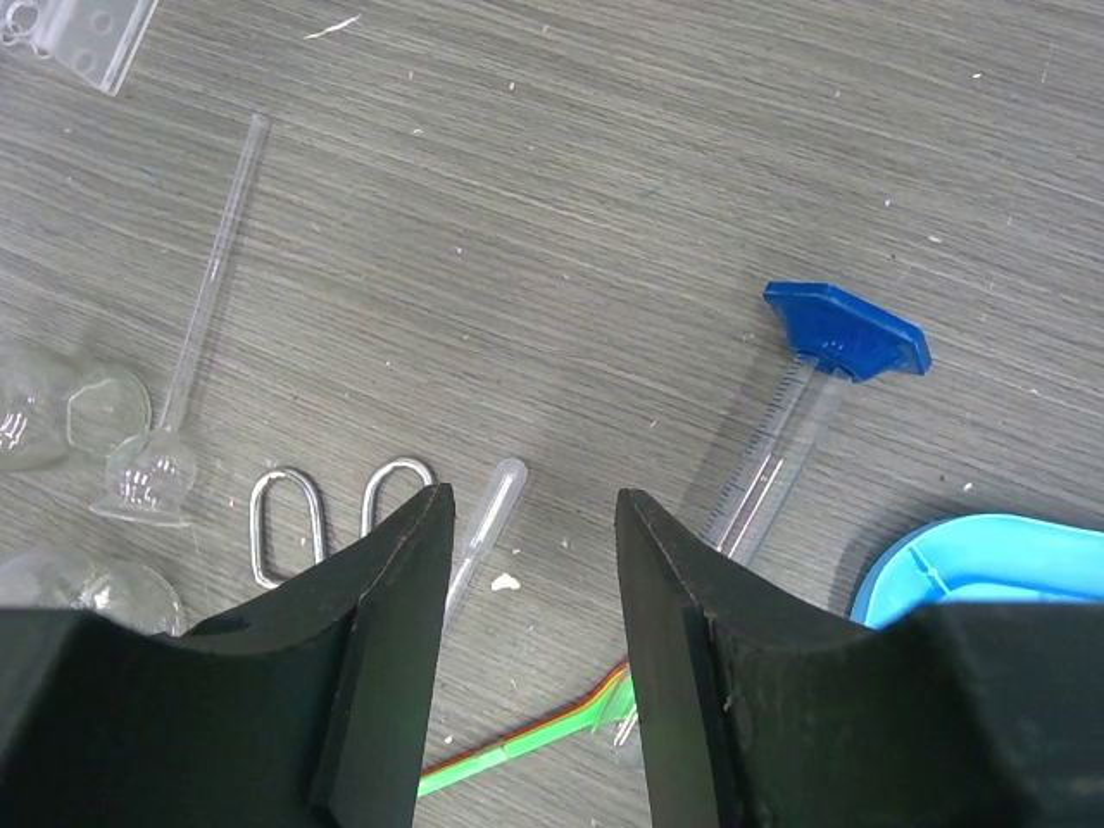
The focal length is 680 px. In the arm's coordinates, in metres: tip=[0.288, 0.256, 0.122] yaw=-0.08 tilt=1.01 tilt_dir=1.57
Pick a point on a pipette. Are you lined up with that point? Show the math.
Pipette: at (508, 482)
Spot straight below the gripper: (574, 506)
Offset right in the image ≈ -0.024 m
Offset up in the image ≈ 0.008 m
Image right, in the arm's axes = (cos(yaw), sin(yaw)) = (cos(-0.08), sin(-0.08)) = (0.997, -0.080)
Image up, in the arm's axes = (-sin(yaw), cos(yaw)) = (0.080, 0.997)
Move = offset right × image right + offset up × image up = -0.024 × (0.997, -0.080) + 0.008 × (0.080, 0.997) = (-0.023, 0.010) m
Target = tip + move = (0.288, 0.256) + (-0.023, 0.010) = (0.265, 0.266) m
Distance to move = √((-0.023)² + 0.010²) = 0.025 m
Lined up (within 0.02 m)? 0.025 ≥ 0.02, so no
